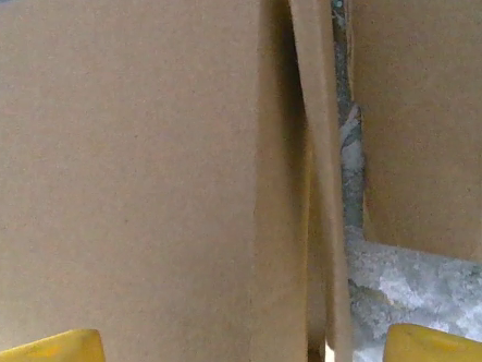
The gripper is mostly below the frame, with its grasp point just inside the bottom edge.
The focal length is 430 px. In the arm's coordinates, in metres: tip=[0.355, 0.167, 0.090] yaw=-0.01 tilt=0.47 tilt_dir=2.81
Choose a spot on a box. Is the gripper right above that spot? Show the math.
Box: pixel (469, 16)
Where the gripper would land: (331, 226)
Offset right in the picture ~ 0.037 m
Offset up in the picture ~ 0.071 m
Picture right, in the arm's axes = (cos(yaw), sin(yaw)) = (cos(-0.01), sin(-0.01)) = (1.000, -0.010)
Picture up, in the arm's axes = (-sin(yaw), cos(yaw)) = (0.010, 1.000)
Move = offset right * picture right + offset up * picture up = 0.037 * (1.000, -0.010) + 0.071 * (0.010, 1.000) = (0.038, 0.071) m
Goal = tip + move = (0.355, 0.167) + (0.038, 0.071) = (0.393, 0.238) m
Length of the move = sqrt(0.038**2 + 0.071**2) = 0.081 m
Lined up (within 0.02 m)? 0.081 >= 0.02, so no
